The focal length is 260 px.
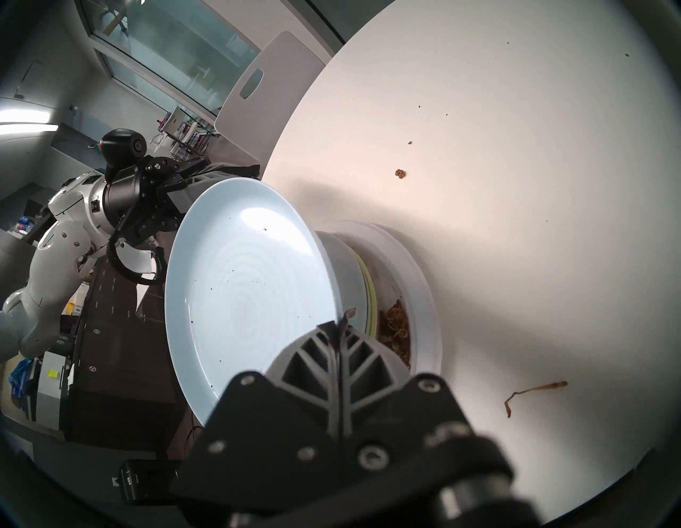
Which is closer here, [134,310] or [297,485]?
[297,485]

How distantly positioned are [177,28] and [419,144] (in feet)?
9.465

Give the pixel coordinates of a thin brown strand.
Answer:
(552,386)

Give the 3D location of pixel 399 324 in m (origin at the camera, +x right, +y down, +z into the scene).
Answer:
(0.048, 0.050, 0.194)

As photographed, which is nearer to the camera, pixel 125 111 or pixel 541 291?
pixel 541 291

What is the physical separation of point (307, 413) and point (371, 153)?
0.979 ft

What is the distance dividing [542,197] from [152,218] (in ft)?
1.102

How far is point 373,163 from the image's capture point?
0.299 metres

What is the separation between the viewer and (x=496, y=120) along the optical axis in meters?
0.215

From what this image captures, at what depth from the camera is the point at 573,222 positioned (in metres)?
0.150

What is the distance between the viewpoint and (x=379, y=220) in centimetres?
26.2

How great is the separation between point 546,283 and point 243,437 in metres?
0.185

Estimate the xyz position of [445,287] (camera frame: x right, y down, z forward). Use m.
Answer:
(0.084, 0.022, 0.194)

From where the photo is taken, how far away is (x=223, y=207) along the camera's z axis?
0.620ft

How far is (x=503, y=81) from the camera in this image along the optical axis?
0.222 m

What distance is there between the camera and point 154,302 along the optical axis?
8.606 feet

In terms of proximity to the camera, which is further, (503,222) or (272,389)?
(503,222)

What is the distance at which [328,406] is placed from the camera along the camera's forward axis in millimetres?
69
